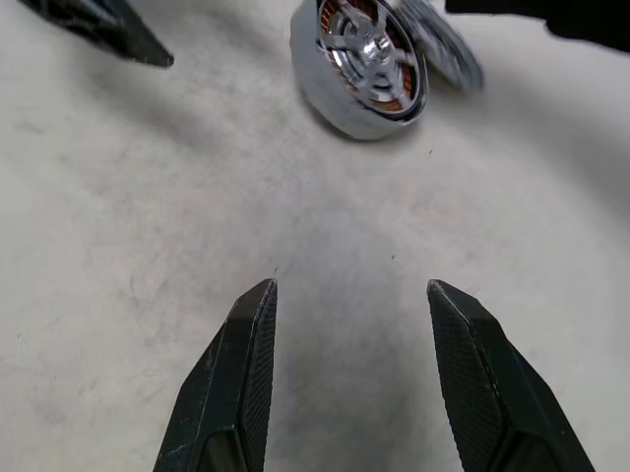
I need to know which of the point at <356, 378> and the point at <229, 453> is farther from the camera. Between the point at <356, 378> and the point at <229, 453>, the one lying at greater depth is the point at <356, 378>.
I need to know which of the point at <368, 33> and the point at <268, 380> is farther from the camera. Between the point at <368, 33> and the point at <268, 380>, the one lying at greater depth is the point at <368, 33>.
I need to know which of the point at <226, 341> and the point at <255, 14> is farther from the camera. Between the point at <226, 341> and the point at <255, 14>, the one lying at greater depth is the point at <255, 14>.
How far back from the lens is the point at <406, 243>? The point at <406, 243> sits 218 mm from the camera.
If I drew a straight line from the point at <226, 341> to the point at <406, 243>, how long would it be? In the real scene, the point at <226, 341> and the point at <406, 243> are separated by 160 mm, point to point.
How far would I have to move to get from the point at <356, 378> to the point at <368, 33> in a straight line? The direct distance between the point at <356, 378> and the point at <368, 33> works out to 187 mm.
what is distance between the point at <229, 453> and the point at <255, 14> The actual distance between the point at <229, 453> and the point at <255, 14> is close to 255 mm.
